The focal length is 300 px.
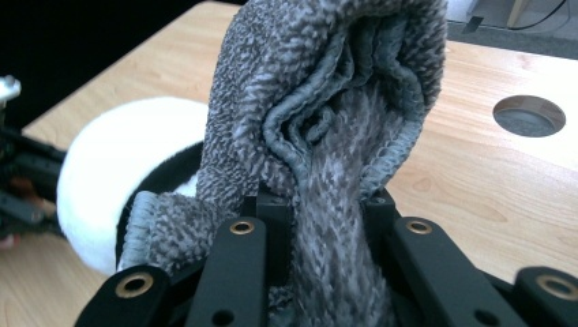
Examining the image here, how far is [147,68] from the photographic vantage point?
0.45 m

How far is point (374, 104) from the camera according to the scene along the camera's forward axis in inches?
3.31

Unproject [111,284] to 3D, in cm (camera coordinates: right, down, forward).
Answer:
(-3.4, 2.3, 5.7)

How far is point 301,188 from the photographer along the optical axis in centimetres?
8.0

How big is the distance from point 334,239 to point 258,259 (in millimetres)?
21

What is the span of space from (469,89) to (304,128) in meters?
0.27

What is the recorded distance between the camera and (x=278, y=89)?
0.244 feet

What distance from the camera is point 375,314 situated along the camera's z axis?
0.07 m

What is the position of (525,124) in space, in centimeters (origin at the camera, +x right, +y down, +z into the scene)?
(20.1, -3.3, 24.9)

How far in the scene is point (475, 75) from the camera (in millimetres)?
290

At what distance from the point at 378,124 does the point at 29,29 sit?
69.7cm

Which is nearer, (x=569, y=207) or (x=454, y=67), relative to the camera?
(x=569, y=207)

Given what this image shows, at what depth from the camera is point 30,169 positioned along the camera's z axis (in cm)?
23.1

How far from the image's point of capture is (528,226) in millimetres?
199

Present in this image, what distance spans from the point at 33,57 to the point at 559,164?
762mm

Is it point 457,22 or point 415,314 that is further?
point 457,22

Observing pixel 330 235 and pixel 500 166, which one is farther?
pixel 500 166
